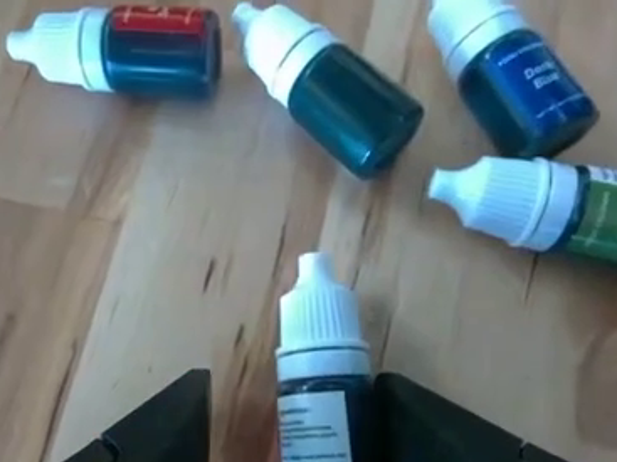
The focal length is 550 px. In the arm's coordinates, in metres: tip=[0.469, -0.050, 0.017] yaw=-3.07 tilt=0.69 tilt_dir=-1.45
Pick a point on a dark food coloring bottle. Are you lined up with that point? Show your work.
Dark food coloring bottle: pixel (321, 419)
Going straight down, the gripper lands at: (304, 399)
Error right in the image: about 0.003 m
Error up in the image: about -0.005 m
Image right, in the arm's axes = (cos(yaw), sin(yaw)) = (cos(-3.07), sin(-3.07)) = (-0.997, -0.072)
Image up, in the arm's axes = (-sin(yaw), cos(yaw)) = (0.072, -0.997)
Move = error right * image right + error up * image up = 0.003 * (-0.997, -0.072) + (-0.005) * (0.072, -0.997) = (-0.003, 0.005) m
Target = tip + move = (0.469, -0.050) + (-0.003, 0.005) = (0.466, -0.045) m
Length of the move = sqrt((-0.003)^2 + 0.005^2) = 0.006 m
Lined up (within 0.02 m)? 0.006 < 0.02, so yes
